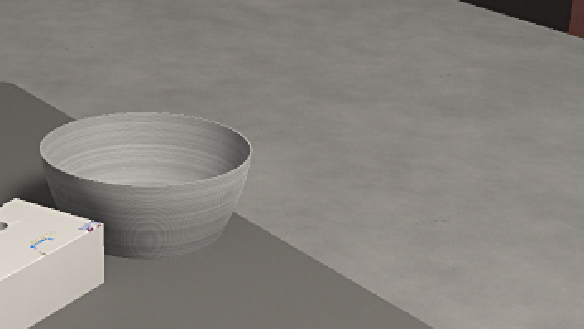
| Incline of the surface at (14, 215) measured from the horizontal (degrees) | 1 |
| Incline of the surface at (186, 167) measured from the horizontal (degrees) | 70 |
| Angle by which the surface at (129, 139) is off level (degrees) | 75 |
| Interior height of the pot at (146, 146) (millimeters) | 47 |
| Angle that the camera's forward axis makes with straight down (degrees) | 69 |
